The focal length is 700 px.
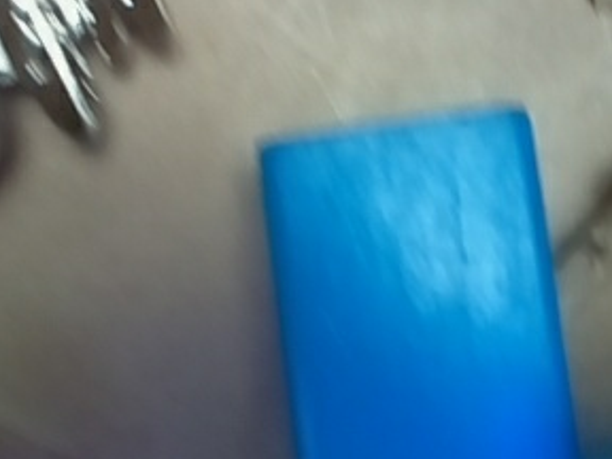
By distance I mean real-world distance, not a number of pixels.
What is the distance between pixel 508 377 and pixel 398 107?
0.115ft

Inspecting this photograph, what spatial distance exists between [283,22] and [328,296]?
0.034 metres

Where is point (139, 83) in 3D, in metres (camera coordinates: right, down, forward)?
(-0.020, -0.018, 0.085)

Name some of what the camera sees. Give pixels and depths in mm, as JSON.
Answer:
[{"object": "blue block", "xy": [421, 394], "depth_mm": 72}]

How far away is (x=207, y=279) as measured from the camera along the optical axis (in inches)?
3.46

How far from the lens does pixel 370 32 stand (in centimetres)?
8.6

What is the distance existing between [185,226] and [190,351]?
16 mm

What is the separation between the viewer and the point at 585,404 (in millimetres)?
92

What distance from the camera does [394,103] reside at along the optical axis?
3.41 inches

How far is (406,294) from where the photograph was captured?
0.072m

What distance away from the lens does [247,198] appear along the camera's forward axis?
8.7 cm

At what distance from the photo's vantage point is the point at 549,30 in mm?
87

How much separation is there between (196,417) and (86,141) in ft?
0.122

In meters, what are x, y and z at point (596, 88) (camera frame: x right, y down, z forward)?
(0.036, -0.018, 0.088)

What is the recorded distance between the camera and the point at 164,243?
8.7 centimetres
